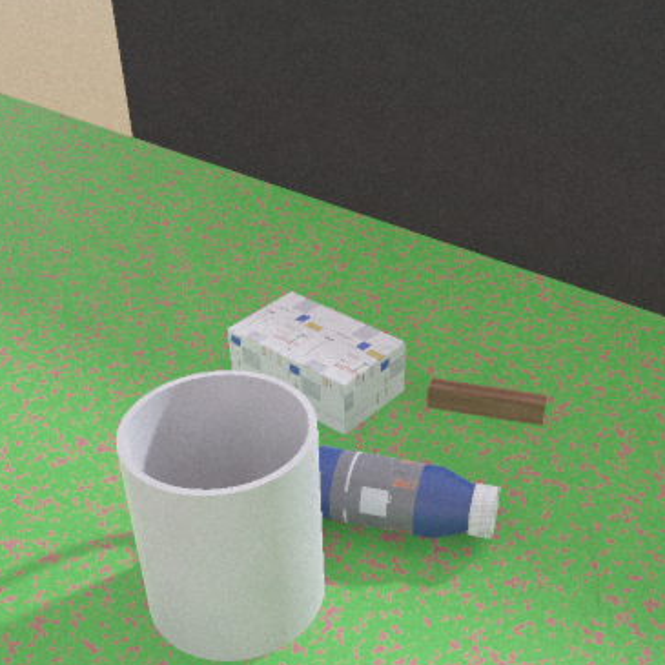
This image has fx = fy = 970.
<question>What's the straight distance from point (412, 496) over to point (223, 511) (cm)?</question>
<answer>14 cm</answer>
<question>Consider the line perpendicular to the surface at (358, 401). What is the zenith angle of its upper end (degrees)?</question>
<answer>90°</answer>
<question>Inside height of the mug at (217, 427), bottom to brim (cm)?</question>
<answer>11 cm</answer>
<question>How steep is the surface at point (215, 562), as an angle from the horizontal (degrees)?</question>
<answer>90°</answer>
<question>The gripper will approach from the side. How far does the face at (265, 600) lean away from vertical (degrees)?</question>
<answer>0°</answer>
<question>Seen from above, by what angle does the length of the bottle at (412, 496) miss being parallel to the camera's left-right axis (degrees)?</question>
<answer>17°</answer>
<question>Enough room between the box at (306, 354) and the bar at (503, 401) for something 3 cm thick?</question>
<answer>Nope</answer>
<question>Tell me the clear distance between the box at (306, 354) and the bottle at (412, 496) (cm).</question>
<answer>5 cm</answer>
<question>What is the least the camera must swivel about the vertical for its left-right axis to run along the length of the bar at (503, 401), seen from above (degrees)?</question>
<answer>17°</answer>
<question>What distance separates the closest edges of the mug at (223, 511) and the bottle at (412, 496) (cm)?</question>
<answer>1 cm</answer>
